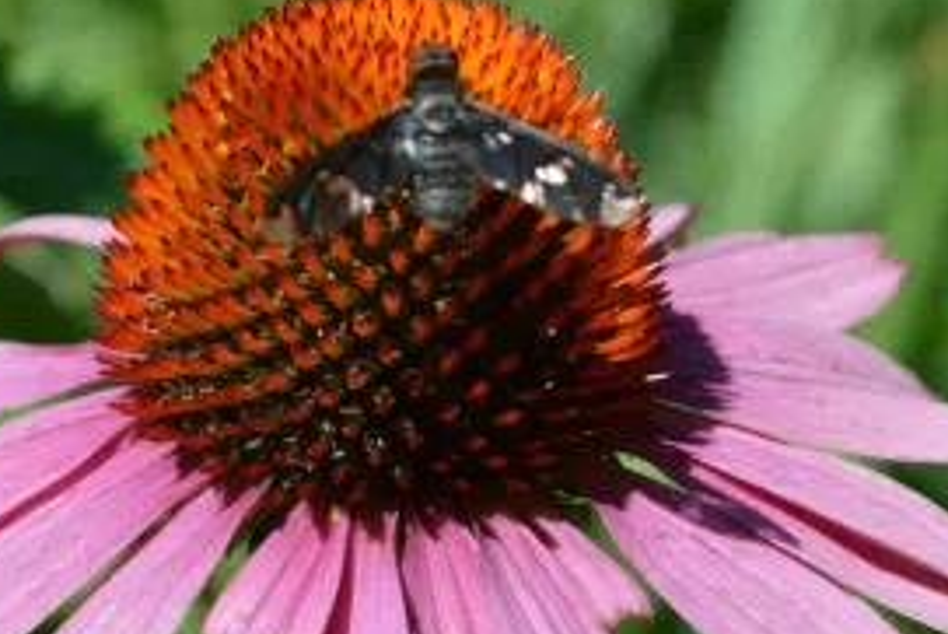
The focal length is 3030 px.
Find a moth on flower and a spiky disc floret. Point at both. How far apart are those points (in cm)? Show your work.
Moth on flower: pixel (446, 162), depth: about 18.5 cm
Spiky disc floret: pixel (376, 292), depth: about 19.5 cm
Gap in the image plane: about 0.9 cm
Depth gap = 19.5 - 18.5 = 1.0 cm
Total distance = sqrt(gap in the image plane^2 + depth gap^2) = sqrt(0.9^2 + 1.0^2) = 1.3 cm
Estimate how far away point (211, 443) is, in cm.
19.8
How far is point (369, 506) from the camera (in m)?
0.194
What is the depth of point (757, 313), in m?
0.223
